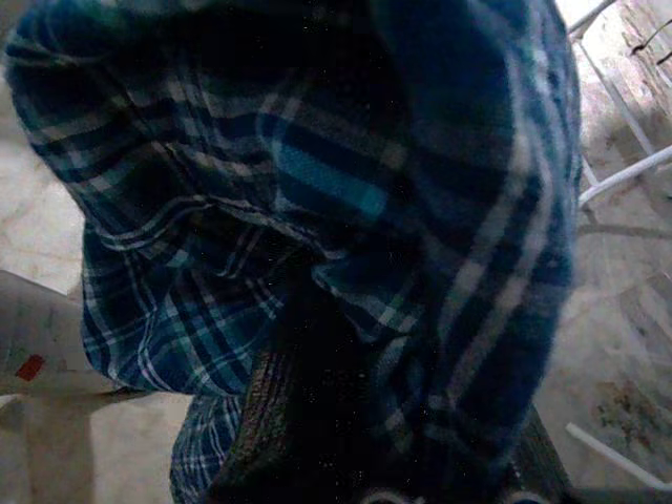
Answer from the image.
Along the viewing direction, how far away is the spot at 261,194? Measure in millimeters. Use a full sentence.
Looking through the camera, the spot at 261,194 is about 72 millimeters away.
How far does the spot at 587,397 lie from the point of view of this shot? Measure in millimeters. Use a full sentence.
The spot at 587,397 has a depth from the camera of 922 millimeters.
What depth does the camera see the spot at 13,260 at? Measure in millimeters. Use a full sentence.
From the lens, the spot at 13,260 is about 764 millimeters away.
